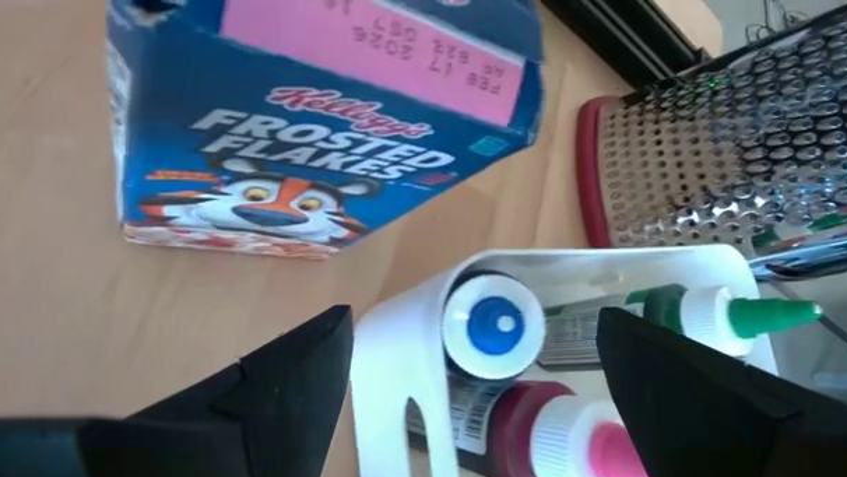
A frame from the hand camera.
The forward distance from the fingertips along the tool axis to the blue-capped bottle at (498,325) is 1.9 centimetres.
